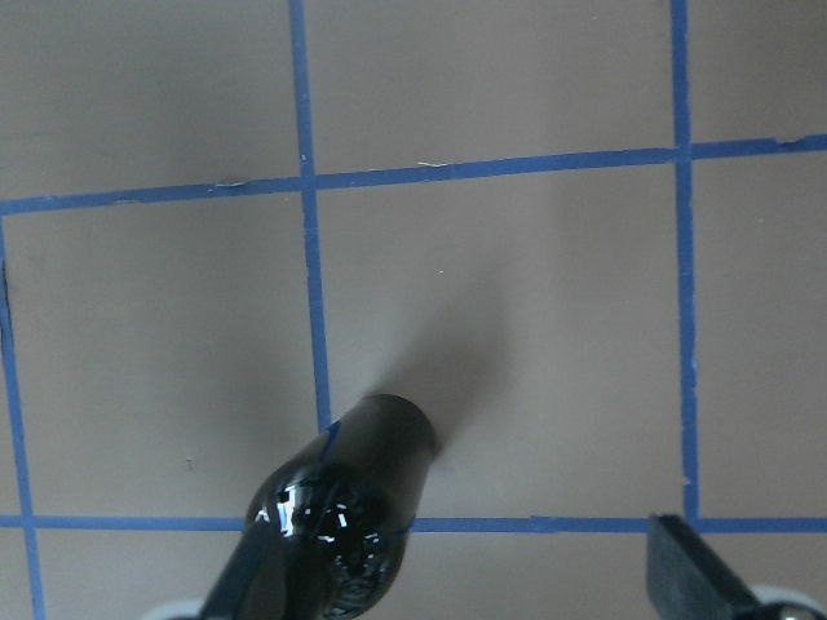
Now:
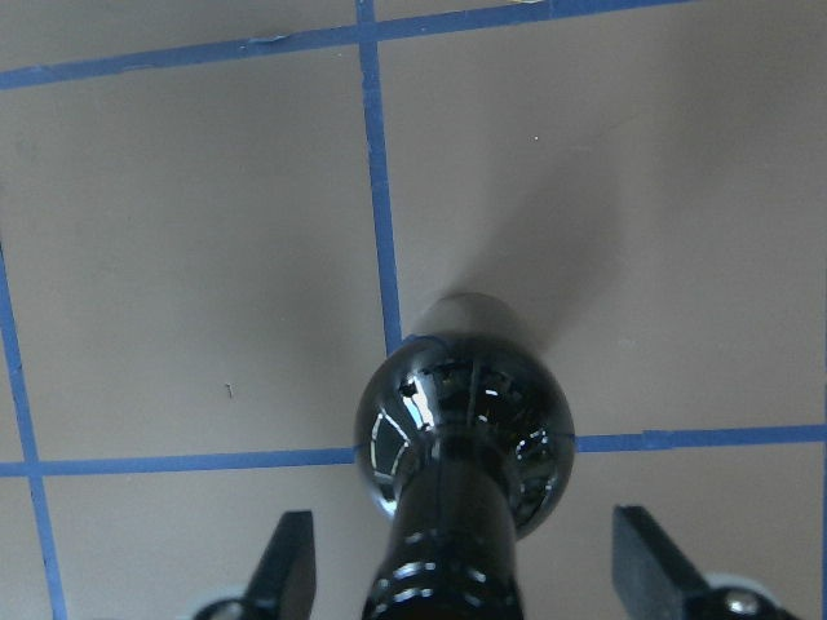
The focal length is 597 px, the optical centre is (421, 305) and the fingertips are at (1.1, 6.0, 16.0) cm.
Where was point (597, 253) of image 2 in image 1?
[491, 366]
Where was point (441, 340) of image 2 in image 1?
[323, 457]
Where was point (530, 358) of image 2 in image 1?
[385, 474]
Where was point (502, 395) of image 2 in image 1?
[348, 509]
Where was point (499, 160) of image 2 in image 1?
[411, 288]
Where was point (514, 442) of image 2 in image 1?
[343, 550]
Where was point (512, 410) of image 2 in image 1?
[353, 520]
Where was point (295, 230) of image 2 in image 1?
[247, 336]
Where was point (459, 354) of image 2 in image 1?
[324, 475]
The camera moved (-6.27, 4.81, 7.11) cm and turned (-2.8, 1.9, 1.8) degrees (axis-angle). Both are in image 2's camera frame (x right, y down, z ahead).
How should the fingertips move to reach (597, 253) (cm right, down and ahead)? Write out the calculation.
Same point in image 1: (491, 366)
Lens distortion: small
Without the rotation = (491, 366) rotated by (2.8, -1.9, -1.8) degrees = (472, 335)
Disparity in x = 472 - 597 = -125 px
Pixels from centre = 472 - 421 = 51 px
Depth = (focal length × move right - pixels from centre × move ahead) / disparity = (597 × (-6.27) - 51 × 7.11) / (-125) = (-3743.19 - 362.61) / (-125) = -4105.8 / (-125) = 32.8 cm
Right of the camera = (x - centre x) × depth / focal length = (597 - 421) × 32.8 / 597 = 9.7 cm
Down from the camera = (y - centre y) × depth / focal length = (253 - 305) × 32.8 / 597 = -2.9 cm
From the fingertips = (right, down, depth) - fingertips = (9.7, -2.9, 32.8) - (1.1, 6.0, 16.0) = (8.6, -8.9, 16.8) cm
Between the fingers? no
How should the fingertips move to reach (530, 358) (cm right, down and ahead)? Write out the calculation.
Same point in image 1: (385, 474)
Lens distortion: small
Without the rotation = (385, 474) rotated by (2.8, -1.9, -1.8) degrees = (370, 445)
Disparity in x = 370 - 530 = -160 px
Pixels from centre = 370 - 421 = -51 px
Depth = (focal length × move right - pixels from centre × move ahead) / disparity = (597 × (-6.27) - (-51) × 7.11) / (-160) = (-3743.19 - (-362.61)) / (-160) = -3380.58 / (-160) = 21.1 cm
Right of the camera = (x - centre x) × depth / focal length = (530 - 421) × 21.1 / 597 = 3.9 cm
Down from the camera = (y - centre y) × depth / focal length = (358 - 305) × 21.1 / 597 = 1.9 cm
From the fingertips = (right, down, depth) - fingertips = (3.9, 1.9, 21.1) - (1.1, 6.0, 16.0) = (2.8, -4.1, 5.1) cm
Between the fingers? no
